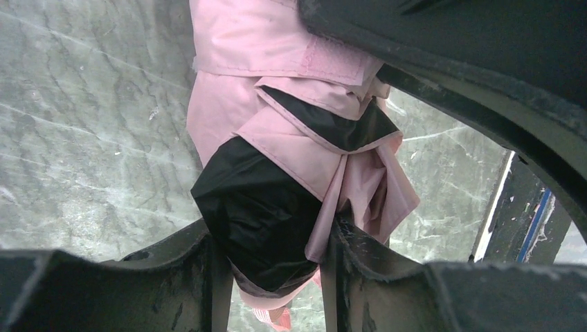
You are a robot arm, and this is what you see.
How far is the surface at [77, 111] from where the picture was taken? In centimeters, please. The depth is 12.3cm.
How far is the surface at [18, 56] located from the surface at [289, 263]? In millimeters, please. Somewhere around 127mm.
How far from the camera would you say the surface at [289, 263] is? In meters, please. Approximately 0.108m.
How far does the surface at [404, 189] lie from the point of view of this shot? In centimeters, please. 10.8cm from the camera.
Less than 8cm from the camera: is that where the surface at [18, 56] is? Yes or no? No
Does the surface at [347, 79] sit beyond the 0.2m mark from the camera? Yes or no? No
